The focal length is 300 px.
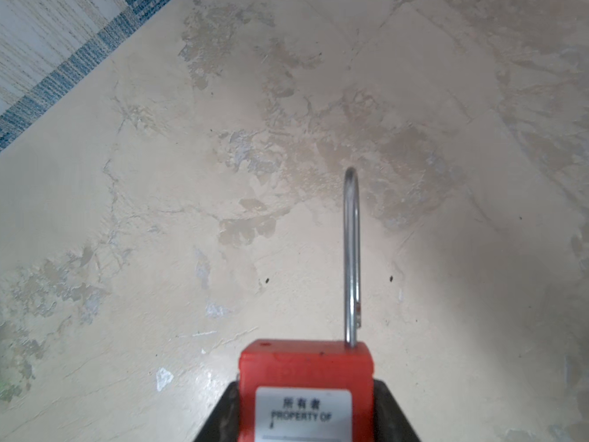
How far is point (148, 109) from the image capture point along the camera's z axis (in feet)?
1.206

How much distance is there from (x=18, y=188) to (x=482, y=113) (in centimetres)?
52.5

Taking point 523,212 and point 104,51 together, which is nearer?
point 523,212

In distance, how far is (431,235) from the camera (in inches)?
9.41

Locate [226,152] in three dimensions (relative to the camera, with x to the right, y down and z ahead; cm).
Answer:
(-7.1, -6.6, 31.9)

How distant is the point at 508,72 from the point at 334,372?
12.09 inches

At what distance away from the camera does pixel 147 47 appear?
40.2cm

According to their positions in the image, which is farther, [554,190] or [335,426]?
[554,190]

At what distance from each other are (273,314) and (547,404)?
0.202 m

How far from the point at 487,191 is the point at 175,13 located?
42.6 cm

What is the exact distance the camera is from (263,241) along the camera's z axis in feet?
0.906

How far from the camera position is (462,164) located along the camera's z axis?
0.821ft

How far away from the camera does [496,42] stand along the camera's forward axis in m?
0.278

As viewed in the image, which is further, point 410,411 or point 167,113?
point 167,113

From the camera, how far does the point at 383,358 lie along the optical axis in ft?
0.724

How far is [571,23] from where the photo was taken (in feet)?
0.867

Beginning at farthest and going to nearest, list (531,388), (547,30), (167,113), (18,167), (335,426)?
(18,167) → (167,113) → (547,30) → (531,388) → (335,426)

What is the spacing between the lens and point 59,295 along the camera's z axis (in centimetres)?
31.8

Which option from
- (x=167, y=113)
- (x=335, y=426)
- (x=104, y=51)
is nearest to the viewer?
(x=335, y=426)

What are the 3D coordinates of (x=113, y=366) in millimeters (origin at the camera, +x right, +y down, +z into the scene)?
(-167, 127, 277)

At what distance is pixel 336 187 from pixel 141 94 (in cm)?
27.4

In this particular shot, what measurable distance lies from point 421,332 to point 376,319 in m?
0.035

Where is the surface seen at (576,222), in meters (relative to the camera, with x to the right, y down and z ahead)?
(0.213, 0.002, 0.215)
